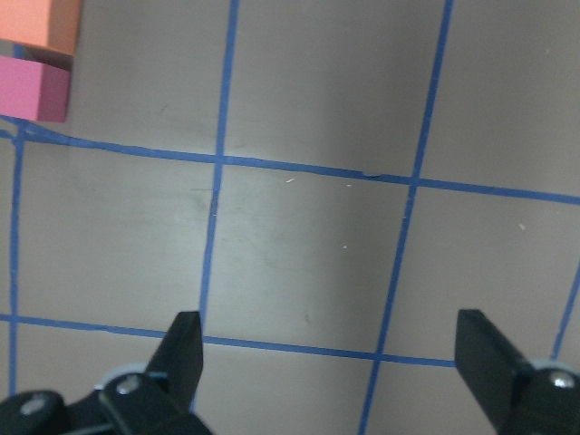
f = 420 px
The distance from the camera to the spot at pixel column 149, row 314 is 55 centimetres.
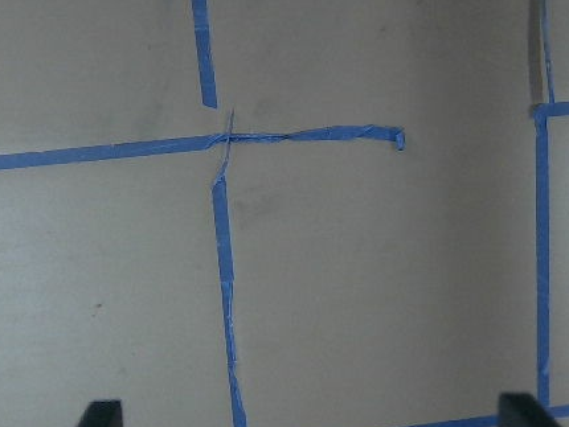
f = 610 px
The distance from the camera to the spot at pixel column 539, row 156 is 45 centimetres.
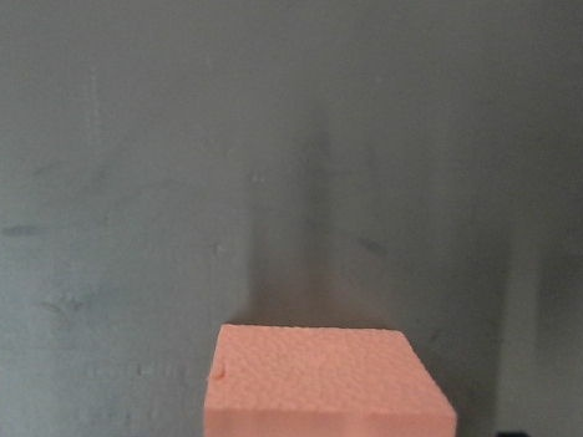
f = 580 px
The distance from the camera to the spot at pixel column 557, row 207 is 19 centimetres.
